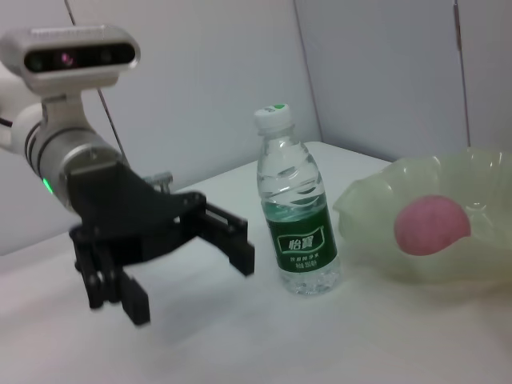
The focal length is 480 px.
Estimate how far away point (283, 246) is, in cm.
43.8
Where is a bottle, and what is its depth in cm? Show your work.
Pixel: (295, 214)
Endpoints: (270, 105), (317, 293)
Size in pixels = sqrt((317 - 270)^2 + (293 - 105)^2) = 194 px
Physical size: about 18.0 cm
Depth = focal length * physical size / size in pixels = 480 * 18.0 / 194 = 44.5 cm
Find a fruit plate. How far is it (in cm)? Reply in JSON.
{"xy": [376, 208], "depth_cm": 54.0}
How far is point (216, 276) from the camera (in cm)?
54.0
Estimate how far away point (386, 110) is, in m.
0.711
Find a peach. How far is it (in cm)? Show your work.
Pixel: (431, 226)
Endpoints: (396, 241), (461, 208)
Size in pixels = sqrt((461 - 396)^2 + (241 - 208)^2) = 73 px
Physical size: about 6.4 cm
Depth = focal length * physical size / size in pixels = 480 * 6.4 / 73 = 42.1 cm
